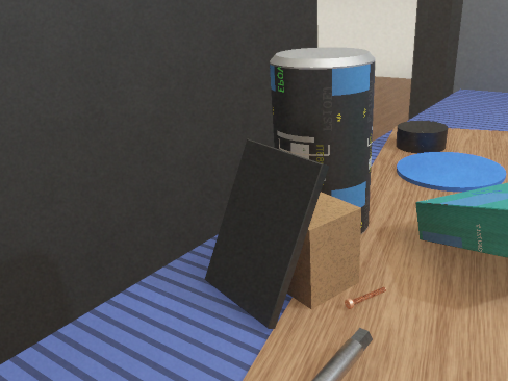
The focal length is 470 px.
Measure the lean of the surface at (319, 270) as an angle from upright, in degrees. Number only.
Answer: 0
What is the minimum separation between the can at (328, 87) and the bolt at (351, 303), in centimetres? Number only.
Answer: 5.7
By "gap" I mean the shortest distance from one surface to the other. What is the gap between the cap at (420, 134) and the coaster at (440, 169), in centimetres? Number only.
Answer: 0.7
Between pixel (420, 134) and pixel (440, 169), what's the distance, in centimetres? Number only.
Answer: 6.2
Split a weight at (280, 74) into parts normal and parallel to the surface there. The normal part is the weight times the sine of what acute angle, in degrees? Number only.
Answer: 0
